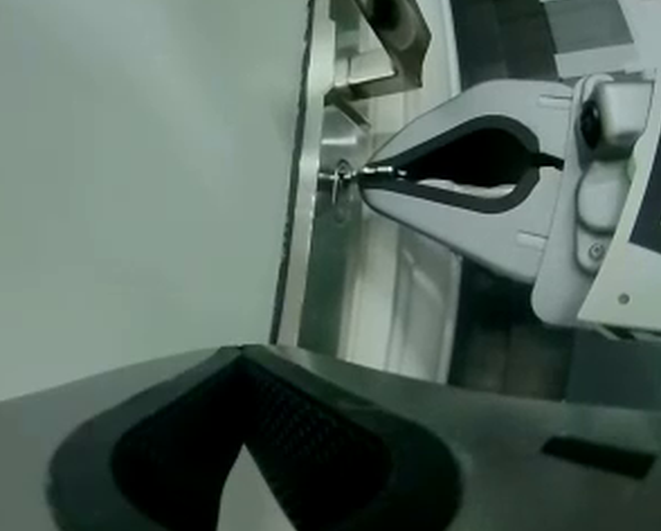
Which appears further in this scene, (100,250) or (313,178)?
(313,178)

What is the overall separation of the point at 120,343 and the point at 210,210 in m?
0.063

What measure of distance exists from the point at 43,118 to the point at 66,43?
0.026m

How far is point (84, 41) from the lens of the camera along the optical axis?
0.234ft

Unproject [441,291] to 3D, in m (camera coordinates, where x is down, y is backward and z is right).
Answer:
(0.023, -0.299, 0.094)

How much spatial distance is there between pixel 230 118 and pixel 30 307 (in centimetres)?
10.8

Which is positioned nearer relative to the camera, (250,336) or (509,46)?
(250,336)

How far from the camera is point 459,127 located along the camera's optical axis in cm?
16.7

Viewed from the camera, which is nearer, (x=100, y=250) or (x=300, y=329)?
(x=100, y=250)

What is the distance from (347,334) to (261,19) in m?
0.199

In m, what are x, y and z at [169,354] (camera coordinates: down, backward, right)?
(0.037, -0.124, -0.060)

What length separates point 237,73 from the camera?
133 mm

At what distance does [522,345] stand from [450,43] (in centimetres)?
44.8

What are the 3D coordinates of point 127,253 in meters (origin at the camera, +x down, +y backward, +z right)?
(-0.002, -0.101, -0.068)

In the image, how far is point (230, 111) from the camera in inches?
5.25

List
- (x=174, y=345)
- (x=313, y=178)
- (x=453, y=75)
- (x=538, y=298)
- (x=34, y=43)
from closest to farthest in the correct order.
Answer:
(x=34, y=43), (x=174, y=345), (x=538, y=298), (x=313, y=178), (x=453, y=75)

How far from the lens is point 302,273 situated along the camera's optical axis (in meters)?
0.183

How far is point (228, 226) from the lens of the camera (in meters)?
0.143

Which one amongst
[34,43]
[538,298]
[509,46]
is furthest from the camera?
[509,46]

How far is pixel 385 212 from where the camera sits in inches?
7.29

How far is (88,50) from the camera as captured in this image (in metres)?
0.074

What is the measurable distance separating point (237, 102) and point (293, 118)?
0.045 m

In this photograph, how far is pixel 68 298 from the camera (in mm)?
85
